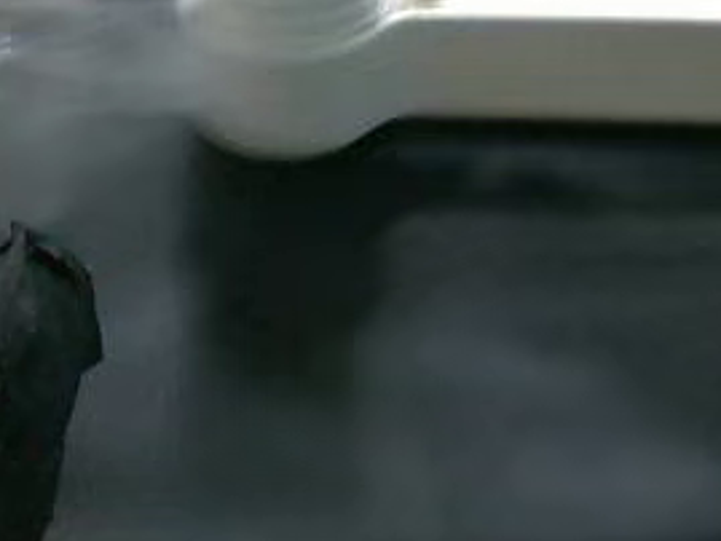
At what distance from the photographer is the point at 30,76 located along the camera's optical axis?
0.268m

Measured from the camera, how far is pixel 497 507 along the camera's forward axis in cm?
21.3

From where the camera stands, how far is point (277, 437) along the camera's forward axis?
0.713 ft

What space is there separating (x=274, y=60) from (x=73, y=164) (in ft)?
0.171

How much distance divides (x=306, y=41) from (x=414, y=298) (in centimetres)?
6.5

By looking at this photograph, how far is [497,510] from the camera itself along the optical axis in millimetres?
212

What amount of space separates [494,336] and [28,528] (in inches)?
6.19

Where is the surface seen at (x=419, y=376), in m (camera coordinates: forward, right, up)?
(0.227, 0.012, -0.021)

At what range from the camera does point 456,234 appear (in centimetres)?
25.3

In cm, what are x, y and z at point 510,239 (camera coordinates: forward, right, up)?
(25.2, 3.4, 0.7)

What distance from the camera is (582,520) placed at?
0.210m

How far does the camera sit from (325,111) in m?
0.265

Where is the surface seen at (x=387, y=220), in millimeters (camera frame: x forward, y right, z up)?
(257, 6, 12)

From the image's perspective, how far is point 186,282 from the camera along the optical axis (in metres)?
0.240

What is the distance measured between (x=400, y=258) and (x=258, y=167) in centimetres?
4.7

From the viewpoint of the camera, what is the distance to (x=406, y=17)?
26.6 centimetres
